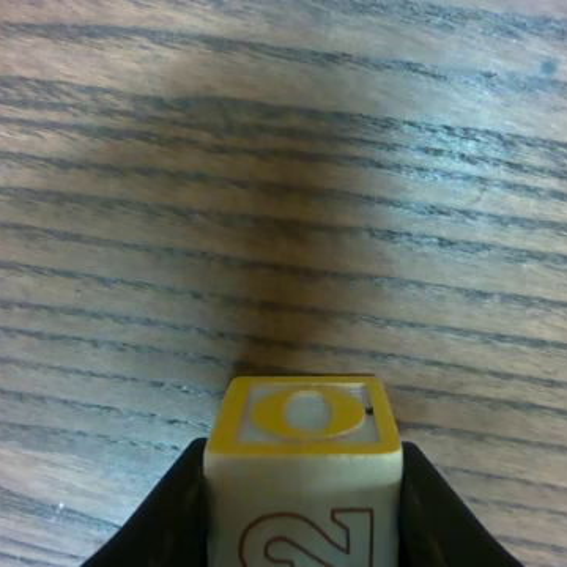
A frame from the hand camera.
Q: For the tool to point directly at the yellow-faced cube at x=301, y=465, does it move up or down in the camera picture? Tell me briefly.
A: Up, toward the yellow-faced cube at x=301, y=465.
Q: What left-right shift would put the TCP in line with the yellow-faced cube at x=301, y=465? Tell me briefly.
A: Maybe 0.1 in left.
